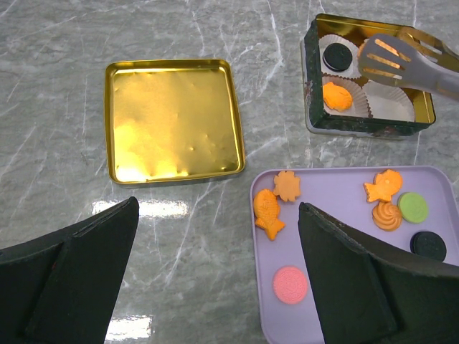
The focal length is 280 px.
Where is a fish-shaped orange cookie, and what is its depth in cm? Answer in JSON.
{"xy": [267, 208], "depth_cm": 35.1}
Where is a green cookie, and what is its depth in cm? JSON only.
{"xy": [412, 203], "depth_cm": 39.5}
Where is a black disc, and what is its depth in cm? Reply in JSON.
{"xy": [337, 56], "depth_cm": 43.8}
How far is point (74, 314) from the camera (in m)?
0.090
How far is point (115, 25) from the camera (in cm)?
41.5
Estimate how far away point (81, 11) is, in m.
0.413
